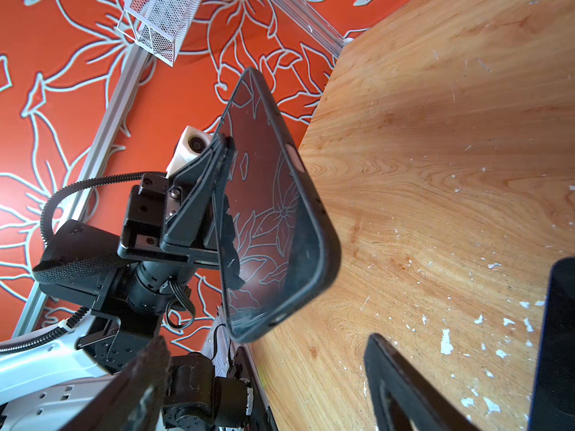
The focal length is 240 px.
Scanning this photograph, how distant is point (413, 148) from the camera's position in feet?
1.112

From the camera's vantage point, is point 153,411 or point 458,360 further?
point 458,360

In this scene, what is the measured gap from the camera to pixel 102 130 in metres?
0.491

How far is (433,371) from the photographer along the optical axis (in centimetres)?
23.0

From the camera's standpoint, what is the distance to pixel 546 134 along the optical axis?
22.6 cm

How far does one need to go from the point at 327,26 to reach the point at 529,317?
2.346ft

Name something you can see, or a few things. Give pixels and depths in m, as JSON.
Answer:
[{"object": "phone case", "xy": [322, 238], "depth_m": 0.080}]

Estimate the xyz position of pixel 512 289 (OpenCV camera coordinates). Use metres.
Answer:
(0.176, 0.054, 0.208)

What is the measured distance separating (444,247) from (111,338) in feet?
1.140

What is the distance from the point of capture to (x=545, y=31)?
257 millimetres

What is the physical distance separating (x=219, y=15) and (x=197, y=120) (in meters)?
0.241

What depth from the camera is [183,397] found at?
0.336 m

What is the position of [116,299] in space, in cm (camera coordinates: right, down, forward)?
(-17.3, 7.9, 23.2)

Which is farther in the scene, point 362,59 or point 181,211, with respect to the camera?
point 362,59

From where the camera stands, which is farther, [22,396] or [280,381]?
[280,381]

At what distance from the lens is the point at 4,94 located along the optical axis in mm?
432

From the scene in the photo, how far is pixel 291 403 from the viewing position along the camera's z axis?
347 mm

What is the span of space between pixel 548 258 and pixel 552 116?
0.120 meters
